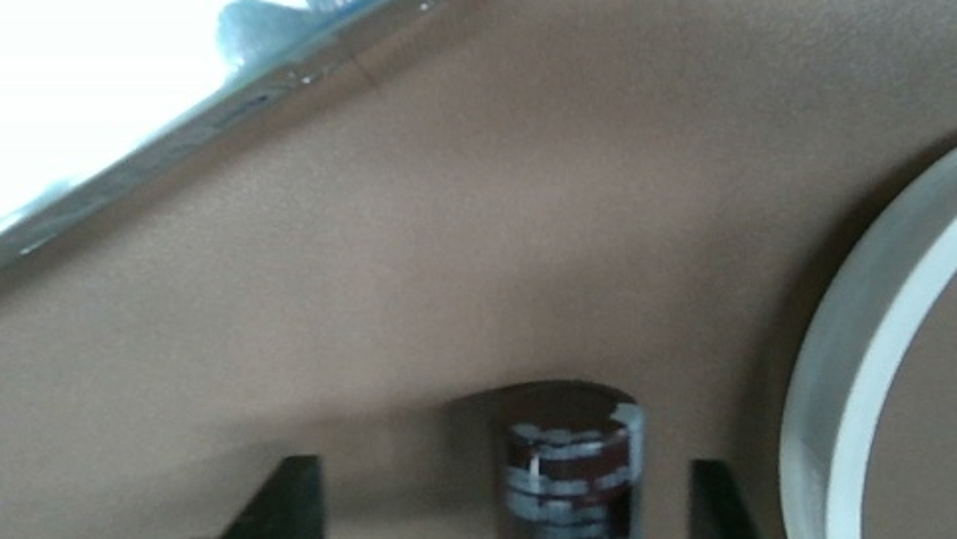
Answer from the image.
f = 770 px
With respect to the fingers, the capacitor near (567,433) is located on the right.
